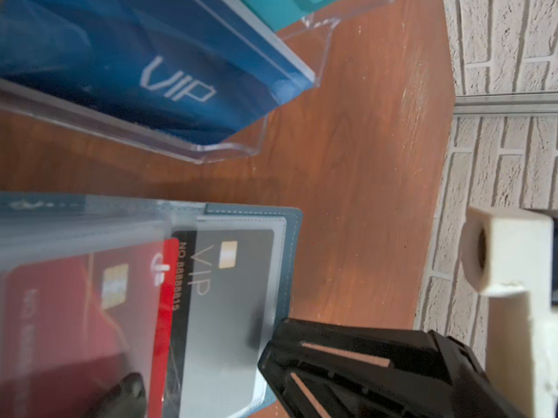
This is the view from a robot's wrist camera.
<question>Which direction, right or left, would the black VIP card @ [223, 270] need to go to end up on the other side of the red credit card @ [81, 303] as seen by the camera?</question>
<answer>left</answer>
<question>Right or left: which direction should I push the red credit card @ [81, 303] to widen its gap from the photo's centre line?</question>
<answer>left</answer>
